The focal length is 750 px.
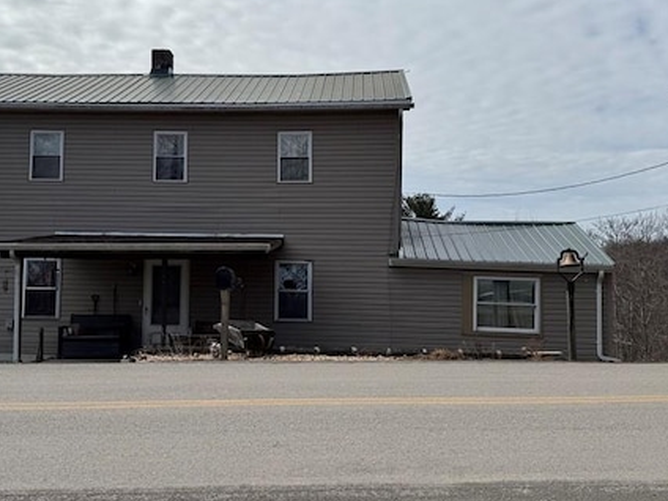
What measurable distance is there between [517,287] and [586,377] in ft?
23.6

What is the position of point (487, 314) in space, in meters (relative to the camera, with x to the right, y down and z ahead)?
(3.70, 1.54, 18.30)

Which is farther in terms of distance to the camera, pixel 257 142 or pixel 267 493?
pixel 257 142

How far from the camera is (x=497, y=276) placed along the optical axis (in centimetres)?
1831

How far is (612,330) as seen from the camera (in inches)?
735

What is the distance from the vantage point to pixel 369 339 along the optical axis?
18011 mm

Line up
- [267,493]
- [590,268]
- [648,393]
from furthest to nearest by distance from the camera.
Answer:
1. [590,268]
2. [648,393]
3. [267,493]

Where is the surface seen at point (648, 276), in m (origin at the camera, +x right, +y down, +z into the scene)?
(14.79, 1.21, 35.95)

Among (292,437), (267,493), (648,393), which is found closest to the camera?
(267,493)

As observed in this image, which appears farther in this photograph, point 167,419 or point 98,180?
point 98,180

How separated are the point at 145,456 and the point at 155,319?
489 inches

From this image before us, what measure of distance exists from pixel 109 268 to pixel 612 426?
1351 cm

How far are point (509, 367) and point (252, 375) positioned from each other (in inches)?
172

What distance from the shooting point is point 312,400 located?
8.58 m

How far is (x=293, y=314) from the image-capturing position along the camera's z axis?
18.1 metres

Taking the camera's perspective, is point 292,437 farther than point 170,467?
Yes

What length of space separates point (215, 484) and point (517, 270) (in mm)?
13950

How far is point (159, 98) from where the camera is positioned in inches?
723

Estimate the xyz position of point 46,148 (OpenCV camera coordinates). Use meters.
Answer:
(-7.12, -2.52, 18.15)

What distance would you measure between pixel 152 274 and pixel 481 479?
13.8 metres

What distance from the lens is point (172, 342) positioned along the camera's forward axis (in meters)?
16.6

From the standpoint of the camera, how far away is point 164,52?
21.1 m

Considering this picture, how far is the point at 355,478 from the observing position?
17.9 ft
